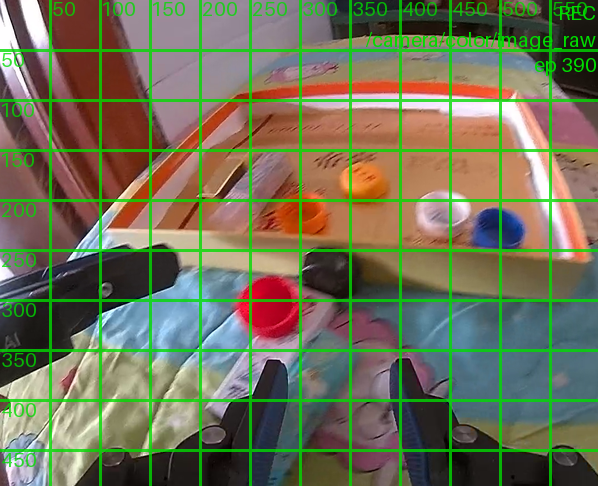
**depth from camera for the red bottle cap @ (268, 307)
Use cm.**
16.1cm

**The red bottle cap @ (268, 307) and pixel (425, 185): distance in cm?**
13.7cm

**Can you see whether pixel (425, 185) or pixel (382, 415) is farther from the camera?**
pixel (425, 185)

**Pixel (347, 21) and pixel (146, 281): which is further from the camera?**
pixel (347, 21)

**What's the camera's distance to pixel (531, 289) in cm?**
14.0cm

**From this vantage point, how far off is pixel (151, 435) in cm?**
14.3cm

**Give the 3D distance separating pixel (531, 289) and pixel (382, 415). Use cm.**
9.6cm

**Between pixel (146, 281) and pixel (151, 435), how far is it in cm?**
8.2cm

